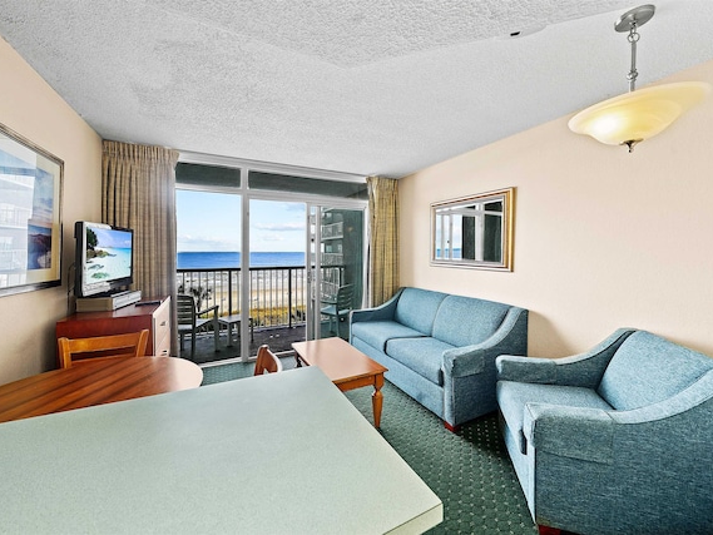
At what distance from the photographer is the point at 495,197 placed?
3.12m

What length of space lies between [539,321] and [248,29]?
9.54ft

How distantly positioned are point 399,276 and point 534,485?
3271 millimetres

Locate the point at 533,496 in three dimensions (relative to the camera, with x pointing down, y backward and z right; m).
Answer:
(1.12, -1.53, 0.86)

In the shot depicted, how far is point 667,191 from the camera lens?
1.99 metres

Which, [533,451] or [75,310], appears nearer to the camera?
[533,451]

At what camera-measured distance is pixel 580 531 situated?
1.48 m

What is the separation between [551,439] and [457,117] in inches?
89.9

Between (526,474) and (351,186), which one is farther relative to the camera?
(351,186)

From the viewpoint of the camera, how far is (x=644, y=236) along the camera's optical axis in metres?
2.10

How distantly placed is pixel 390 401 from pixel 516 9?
280cm

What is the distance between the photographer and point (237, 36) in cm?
161

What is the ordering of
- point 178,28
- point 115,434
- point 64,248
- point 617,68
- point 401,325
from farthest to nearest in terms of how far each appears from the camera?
point 401,325 > point 64,248 > point 617,68 > point 178,28 > point 115,434

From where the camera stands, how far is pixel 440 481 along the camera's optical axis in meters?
1.88

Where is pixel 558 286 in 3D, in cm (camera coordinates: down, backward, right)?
(16, -262, 168)

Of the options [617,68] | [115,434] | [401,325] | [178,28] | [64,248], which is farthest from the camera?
[401,325]

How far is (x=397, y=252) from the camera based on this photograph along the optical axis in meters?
4.65

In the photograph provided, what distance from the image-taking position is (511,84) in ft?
6.68

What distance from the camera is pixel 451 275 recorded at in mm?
3701

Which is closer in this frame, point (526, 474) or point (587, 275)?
point (526, 474)

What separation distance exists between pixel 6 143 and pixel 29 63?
606 mm

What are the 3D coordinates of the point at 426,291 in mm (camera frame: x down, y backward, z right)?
(298, -3929, 878)

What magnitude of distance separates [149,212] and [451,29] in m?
3.15
